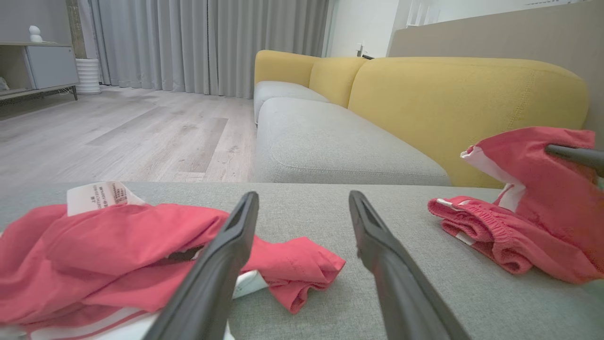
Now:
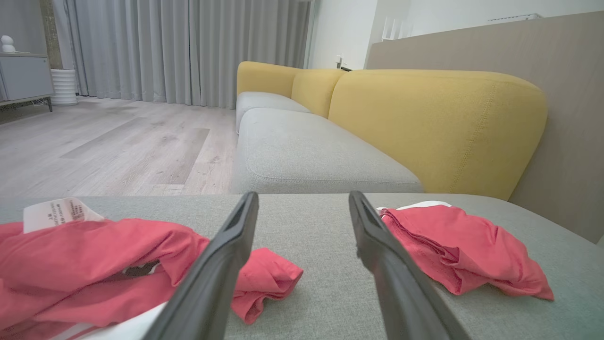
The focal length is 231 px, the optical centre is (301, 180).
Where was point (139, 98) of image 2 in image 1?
[159, 87]
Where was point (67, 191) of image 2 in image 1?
[93, 177]
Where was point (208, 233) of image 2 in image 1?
hidden
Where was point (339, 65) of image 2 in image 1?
[360, 53]
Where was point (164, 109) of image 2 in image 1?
[184, 98]
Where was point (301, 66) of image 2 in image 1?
[319, 54]
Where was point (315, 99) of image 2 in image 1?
[334, 89]
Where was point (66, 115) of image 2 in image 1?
[91, 104]
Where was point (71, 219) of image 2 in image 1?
[113, 202]
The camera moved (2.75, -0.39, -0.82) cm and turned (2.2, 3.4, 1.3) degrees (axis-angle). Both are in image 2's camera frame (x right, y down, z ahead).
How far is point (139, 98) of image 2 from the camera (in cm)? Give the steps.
In image 1: (159, 87)
Lens distortion: small
Corrected for the turn = (159, 87) rotated by (-2.2, -3.4, -1.3) degrees = (140, 97)
Shift in x = 140 - 139 = 1 px, too small to triangulate
Estimated depth ≈ 304.3 cm
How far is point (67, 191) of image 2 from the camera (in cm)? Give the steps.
In image 1: (93, 177)
Lens distortion: too large to triangulate
Estimated depth ≈ 94.4 cm
